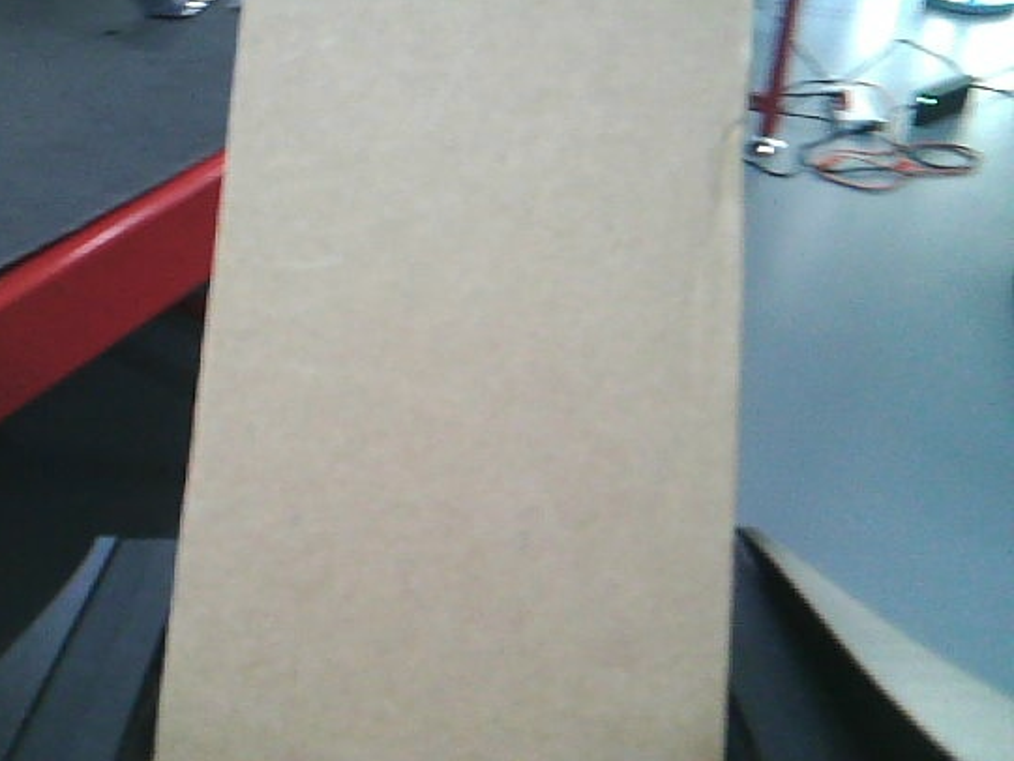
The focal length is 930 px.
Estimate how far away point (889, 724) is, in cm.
7.1
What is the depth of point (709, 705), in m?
0.08
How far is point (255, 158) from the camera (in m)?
0.09
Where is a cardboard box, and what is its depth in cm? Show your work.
Pixel: (473, 297)
Endpoints: (204, 364), (738, 382)
Size in pixels = sqrt((738 - 204)^2 + (382 - 364)^2) = 534 px
Real size ≈ 4.9 cm
Depth = focal length * real size / size in pixels = 930 * 4.9 / 534 = 8.5 cm
